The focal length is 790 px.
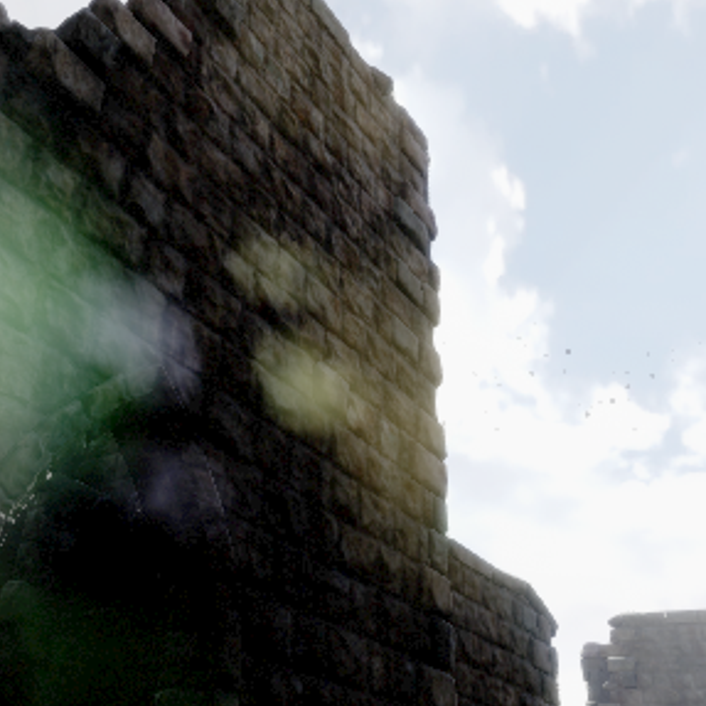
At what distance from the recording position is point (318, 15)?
872 centimetres

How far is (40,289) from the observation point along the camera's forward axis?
4.30 meters

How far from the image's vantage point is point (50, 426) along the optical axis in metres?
4.02

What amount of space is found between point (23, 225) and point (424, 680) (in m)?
4.90

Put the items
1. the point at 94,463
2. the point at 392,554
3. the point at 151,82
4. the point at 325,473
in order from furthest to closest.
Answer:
the point at 94,463 > the point at 392,554 > the point at 325,473 > the point at 151,82

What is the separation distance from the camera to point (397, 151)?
31.8 ft

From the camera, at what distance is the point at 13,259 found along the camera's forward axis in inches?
165

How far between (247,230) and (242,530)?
2.45 meters

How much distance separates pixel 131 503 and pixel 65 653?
2241 mm

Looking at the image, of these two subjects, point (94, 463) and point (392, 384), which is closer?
point (392, 384)

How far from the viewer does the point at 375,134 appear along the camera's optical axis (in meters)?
9.25

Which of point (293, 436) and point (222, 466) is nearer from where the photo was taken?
point (222, 466)

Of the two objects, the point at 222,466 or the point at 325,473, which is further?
the point at 325,473

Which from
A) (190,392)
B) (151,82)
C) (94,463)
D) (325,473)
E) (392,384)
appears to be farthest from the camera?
(94,463)

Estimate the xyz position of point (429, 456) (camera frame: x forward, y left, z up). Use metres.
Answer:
(8.00, -0.71, -1.02)

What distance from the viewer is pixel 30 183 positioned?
445 cm

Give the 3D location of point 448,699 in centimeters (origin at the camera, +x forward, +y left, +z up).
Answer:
(703, -80, -302)

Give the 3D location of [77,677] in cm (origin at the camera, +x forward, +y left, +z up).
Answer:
(872, 320, -377)

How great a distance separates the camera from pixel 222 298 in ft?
19.1

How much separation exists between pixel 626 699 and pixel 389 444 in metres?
19.7

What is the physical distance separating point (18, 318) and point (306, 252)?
3.38m

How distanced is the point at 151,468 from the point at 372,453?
2.67 m

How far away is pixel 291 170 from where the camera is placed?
7.28 m
